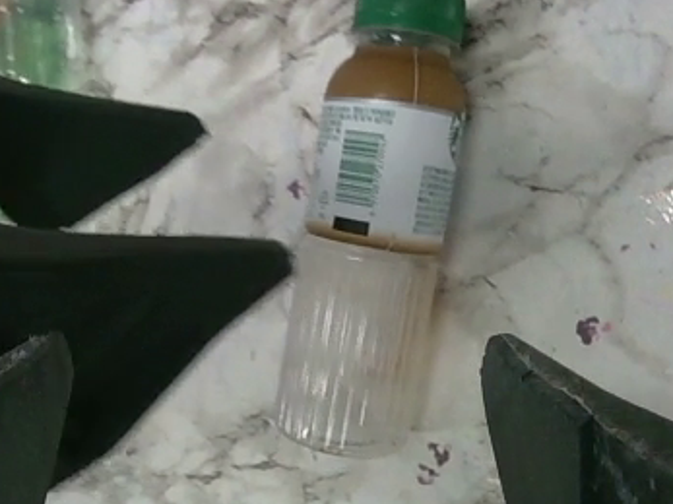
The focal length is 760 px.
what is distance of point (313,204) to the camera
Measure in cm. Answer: It's roughly 27.6 centimetres from the lens.
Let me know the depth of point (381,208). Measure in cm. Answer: It's 26.0 centimetres away.
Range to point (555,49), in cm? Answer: I'd say 26.9 centimetres.
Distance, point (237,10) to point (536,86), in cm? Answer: Best guess: 17.7 centimetres.
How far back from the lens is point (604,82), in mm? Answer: About 257 millimetres.
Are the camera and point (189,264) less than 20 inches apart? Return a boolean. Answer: True
